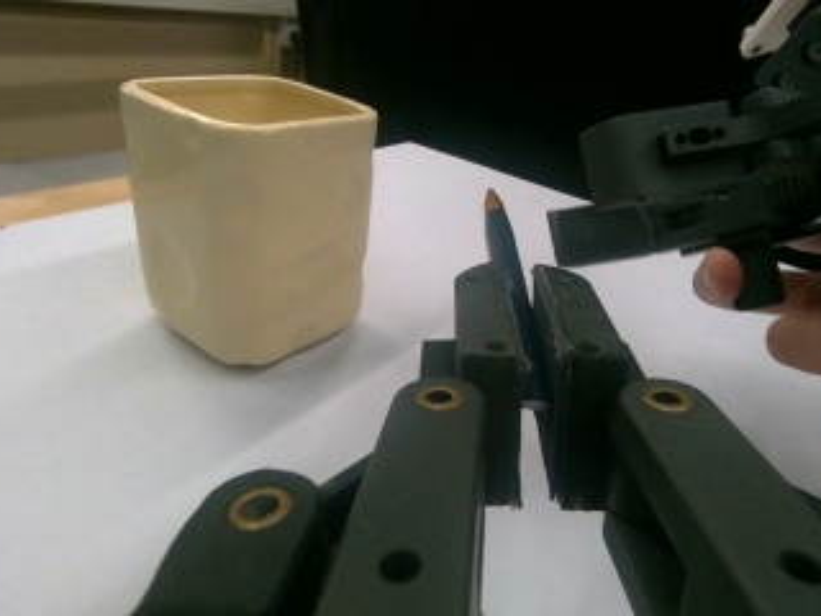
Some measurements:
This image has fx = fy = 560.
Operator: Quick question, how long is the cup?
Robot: 13.9cm.
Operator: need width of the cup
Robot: 9.8cm.
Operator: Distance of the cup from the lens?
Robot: 21.1cm.
